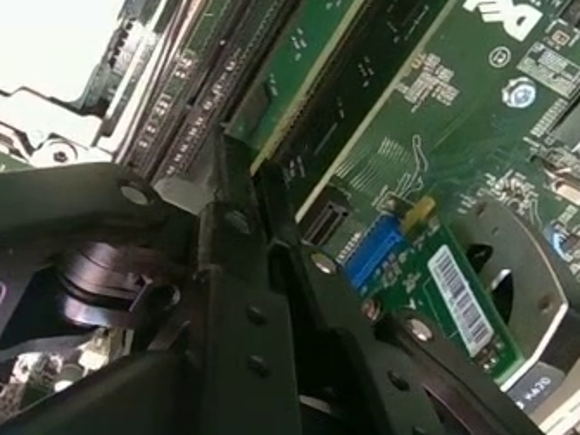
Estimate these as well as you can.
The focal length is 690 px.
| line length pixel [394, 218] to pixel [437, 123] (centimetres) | 3 |
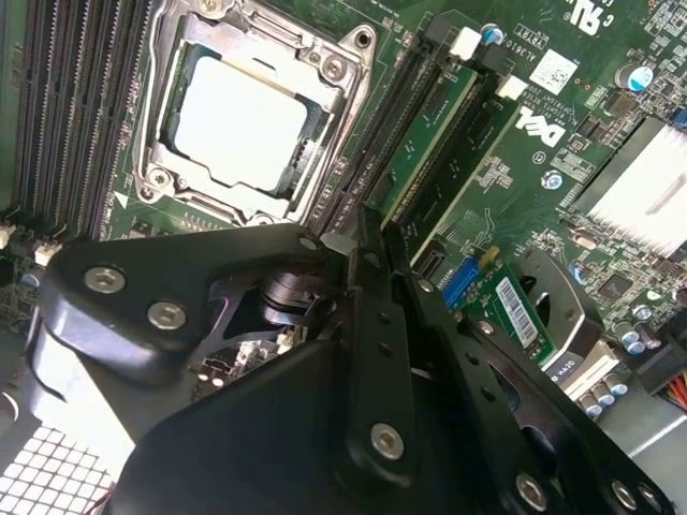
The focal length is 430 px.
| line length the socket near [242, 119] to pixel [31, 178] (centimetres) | 10 |
